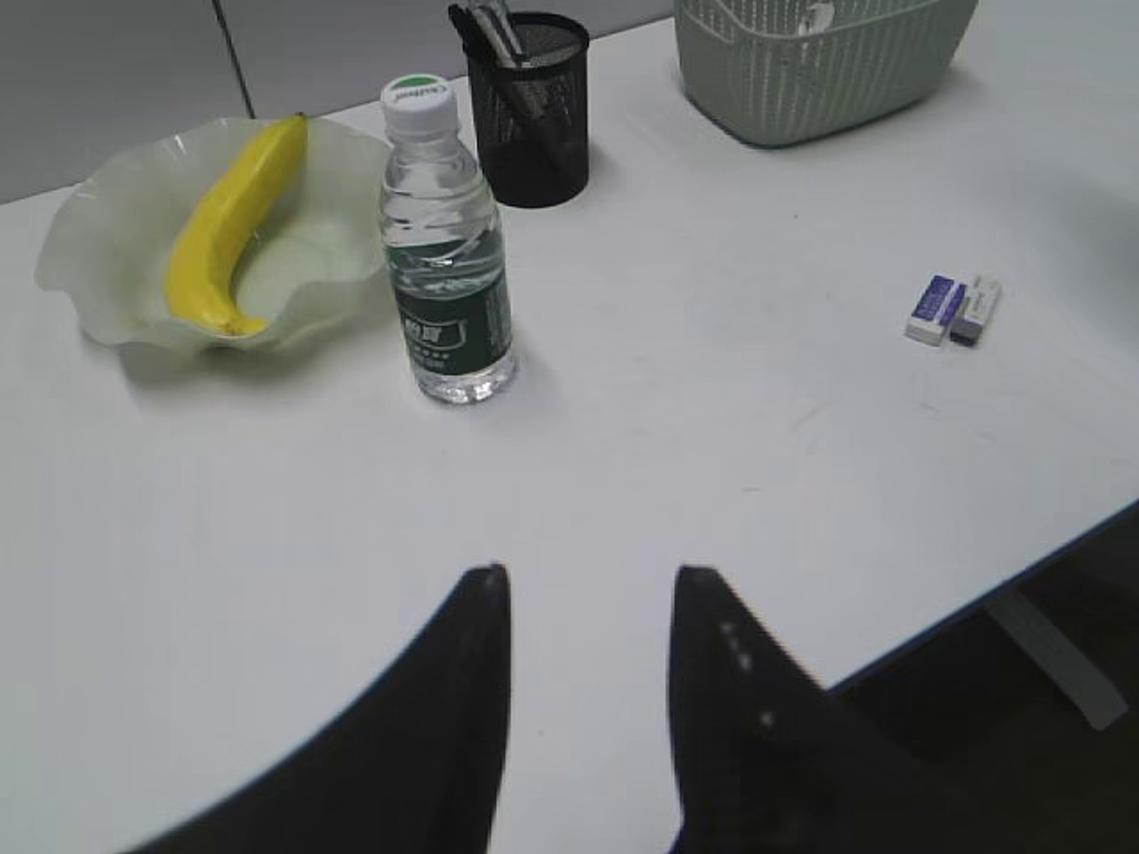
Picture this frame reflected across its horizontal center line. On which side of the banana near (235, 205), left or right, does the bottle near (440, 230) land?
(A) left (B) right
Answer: B
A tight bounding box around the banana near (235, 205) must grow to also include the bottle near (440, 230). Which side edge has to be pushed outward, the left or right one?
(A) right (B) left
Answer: A
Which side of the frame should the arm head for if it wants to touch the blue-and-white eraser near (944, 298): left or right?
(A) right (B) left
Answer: A
